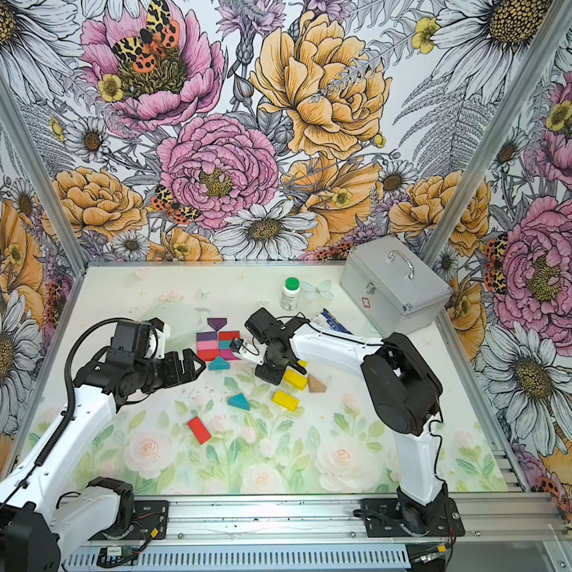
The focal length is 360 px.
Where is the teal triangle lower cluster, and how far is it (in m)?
(218, 363), 0.974 m
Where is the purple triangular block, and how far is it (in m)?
(216, 323), 1.059 m
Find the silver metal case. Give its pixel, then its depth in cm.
(392, 281), 99.3 cm
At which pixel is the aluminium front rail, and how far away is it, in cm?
(205, 521), 76.6 cm
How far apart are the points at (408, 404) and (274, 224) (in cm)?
75.4
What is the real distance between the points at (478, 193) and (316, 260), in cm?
50.7
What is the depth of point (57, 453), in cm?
45.9
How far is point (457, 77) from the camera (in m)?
0.839
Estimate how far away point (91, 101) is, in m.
0.873
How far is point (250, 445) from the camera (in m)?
0.854
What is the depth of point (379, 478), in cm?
81.4
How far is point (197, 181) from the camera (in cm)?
104.0
